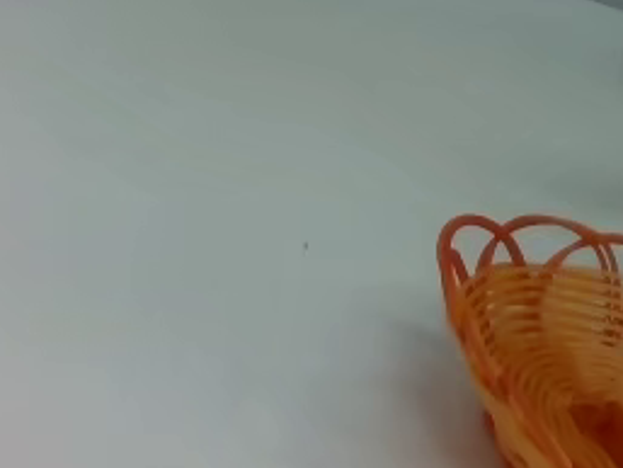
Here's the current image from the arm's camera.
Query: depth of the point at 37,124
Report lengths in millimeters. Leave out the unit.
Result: 534
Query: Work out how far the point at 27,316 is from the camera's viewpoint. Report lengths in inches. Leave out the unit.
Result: 16.4
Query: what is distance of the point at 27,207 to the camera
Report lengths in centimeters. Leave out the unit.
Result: 47.6
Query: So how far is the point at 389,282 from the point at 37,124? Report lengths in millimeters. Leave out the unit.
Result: 145
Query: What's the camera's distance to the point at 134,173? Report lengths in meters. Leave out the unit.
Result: 0.516
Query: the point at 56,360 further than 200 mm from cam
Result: Yes
